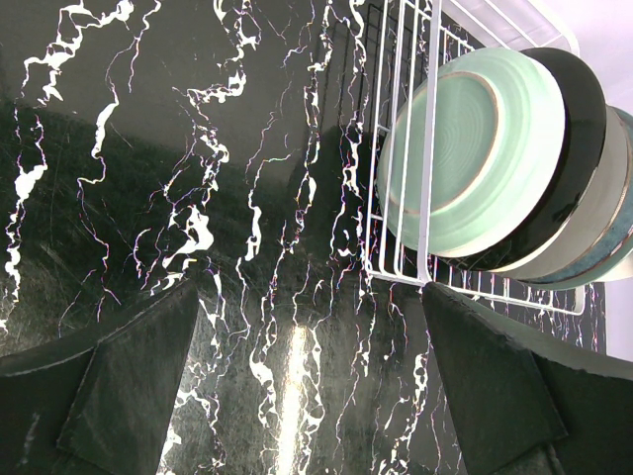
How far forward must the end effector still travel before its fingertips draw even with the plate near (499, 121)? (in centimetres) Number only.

19.0

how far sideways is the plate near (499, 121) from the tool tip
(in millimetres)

right by 146

